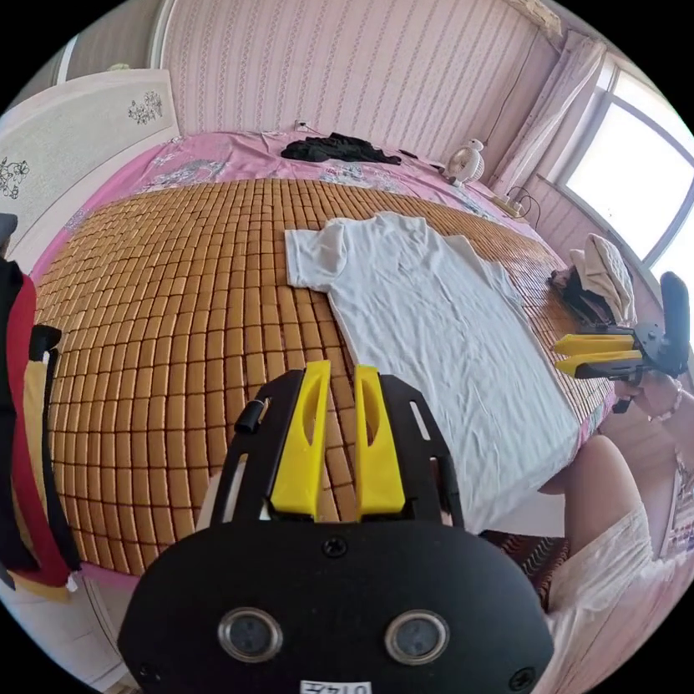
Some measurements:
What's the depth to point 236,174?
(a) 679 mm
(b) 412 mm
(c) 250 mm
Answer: a
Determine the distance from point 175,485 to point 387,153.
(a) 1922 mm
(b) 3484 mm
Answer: a
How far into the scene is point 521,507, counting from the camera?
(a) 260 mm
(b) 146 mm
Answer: a
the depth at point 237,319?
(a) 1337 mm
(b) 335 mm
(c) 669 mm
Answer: b
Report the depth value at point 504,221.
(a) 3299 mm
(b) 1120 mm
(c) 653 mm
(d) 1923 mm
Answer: b
